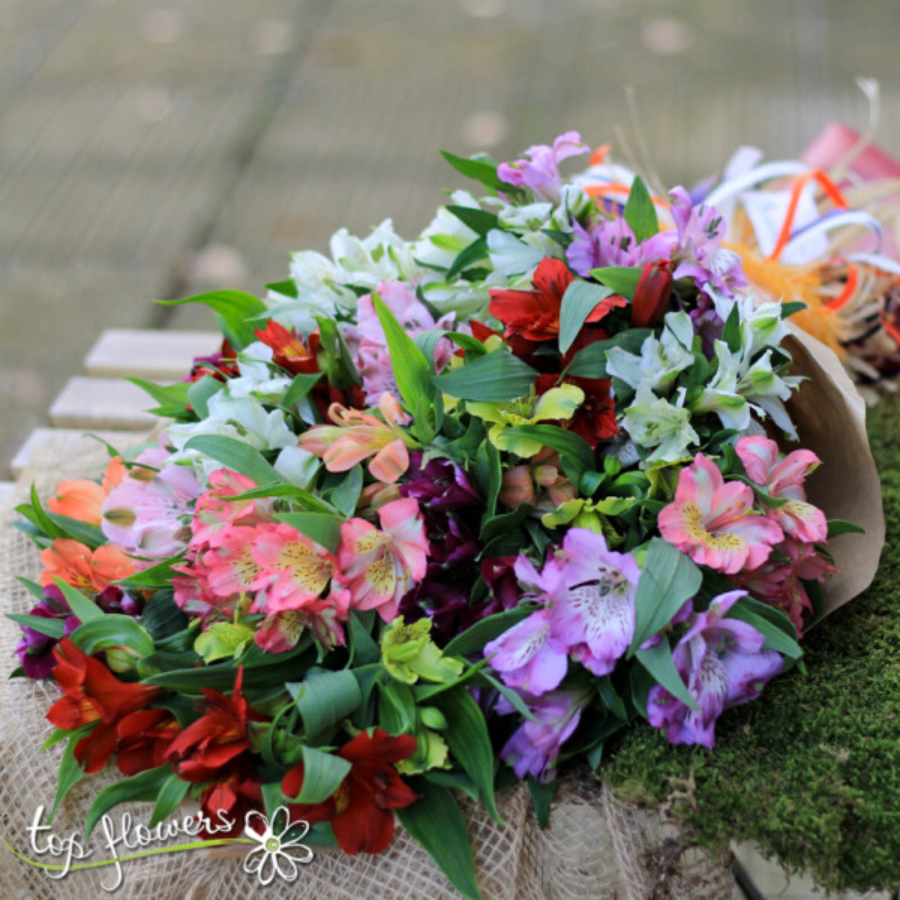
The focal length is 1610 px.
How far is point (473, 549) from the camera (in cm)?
68.3
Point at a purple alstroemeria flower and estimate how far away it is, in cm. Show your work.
Position in the image: (713, 674)
Endpoints: (669, 741), (746, 591)
Size in pixels = sqrt((746 - 669)^2 + (741 - 591)^2) = 169 px
Real size: about 6.9 cm
Depth = focal length * real size / size in pixels = 1610 * 6.9 / 169 = 65.7 cm
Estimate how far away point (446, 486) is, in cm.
68.3
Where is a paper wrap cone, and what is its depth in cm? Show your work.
Position in the image: (840, 464)
Endpoints: (813, 338), (861, 590)
Size in pixels = sqrt((861 - 813)^2 + (590 - 338)^2) = 257 px
Real size: about 11.7 cm
Depth = focal length * real size / size in pixels = 1610 * 11.7 / 257 = 73.3 cm
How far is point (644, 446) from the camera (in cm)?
68.6
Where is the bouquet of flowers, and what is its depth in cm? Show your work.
Position in the image: (438, 522)
Endpoints: (54, 732), (804, 306)
Size in pixels = sqrt((804 - 54)^2 + (732 - 306)^2) = 863 px
Real size: about 36.7 cm
Depth = focal length * real size / size in pixels = 1610 * 36.7 / 863 = 68.5 cm
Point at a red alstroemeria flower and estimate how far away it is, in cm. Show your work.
Position in the image: (360, 792)
Endpoints: (333, 828), (407, 735)
Size in pixels = sqrt((407 - 333)^2 + (828 - 735)^2) = 119 px
Real size: about 4.8 cm
Depth = focal length * real size / size in pixels = 1610 * 4.8 / 119 = 64.9 cm
